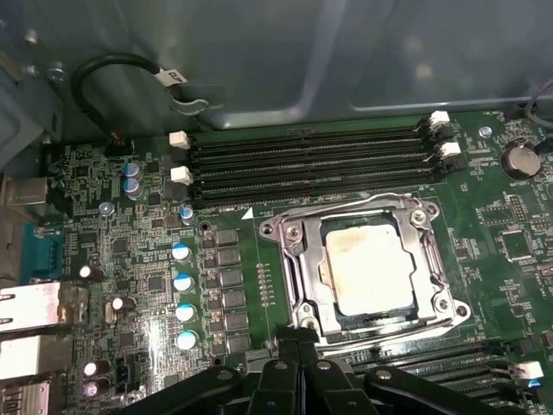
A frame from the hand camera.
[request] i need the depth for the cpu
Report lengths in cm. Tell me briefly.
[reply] The cpu sits 17.5 cm from the camera.
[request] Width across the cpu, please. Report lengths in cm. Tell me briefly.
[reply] The width across the cpu works out to 4.6 cm.
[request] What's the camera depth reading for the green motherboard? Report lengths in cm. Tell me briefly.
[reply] The estimated depth of the green motherboard from the camera is 18.3 cm.
